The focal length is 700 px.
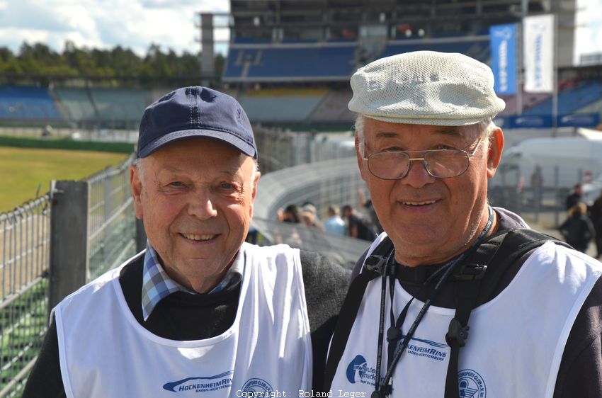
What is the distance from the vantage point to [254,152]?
219 centimetres

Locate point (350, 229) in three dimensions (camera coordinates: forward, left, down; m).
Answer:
(9.73, -0.70, 0.43)

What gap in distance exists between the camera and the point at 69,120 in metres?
55.2

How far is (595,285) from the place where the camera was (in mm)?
1651

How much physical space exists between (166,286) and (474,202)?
3.10 ft

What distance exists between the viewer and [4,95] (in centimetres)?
5744

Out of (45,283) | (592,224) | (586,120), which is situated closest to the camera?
(45,283)

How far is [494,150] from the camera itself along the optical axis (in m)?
1.97

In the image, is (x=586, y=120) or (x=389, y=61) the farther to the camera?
(x=586, y=120)

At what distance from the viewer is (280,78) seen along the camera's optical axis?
56594mm

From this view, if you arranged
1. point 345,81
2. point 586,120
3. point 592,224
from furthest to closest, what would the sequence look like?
1. point 345,81
2. point 586,120
3. point 592,224

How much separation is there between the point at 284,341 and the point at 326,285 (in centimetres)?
30

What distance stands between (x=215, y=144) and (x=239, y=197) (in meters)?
0.18

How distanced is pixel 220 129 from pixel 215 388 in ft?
2.49

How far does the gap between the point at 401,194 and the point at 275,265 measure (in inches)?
24.4

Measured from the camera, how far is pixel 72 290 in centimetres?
372

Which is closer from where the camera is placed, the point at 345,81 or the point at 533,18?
the point at 533,18

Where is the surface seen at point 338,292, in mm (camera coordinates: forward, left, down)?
(2418, -131, 323)

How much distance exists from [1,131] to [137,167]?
46.2 metres

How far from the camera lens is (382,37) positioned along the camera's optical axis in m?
56.8

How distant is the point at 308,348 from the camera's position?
2.20 metres

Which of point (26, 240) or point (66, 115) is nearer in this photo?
point (26, 240)

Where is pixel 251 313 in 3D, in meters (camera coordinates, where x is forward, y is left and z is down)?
(2.16, 0.15, 0.35)
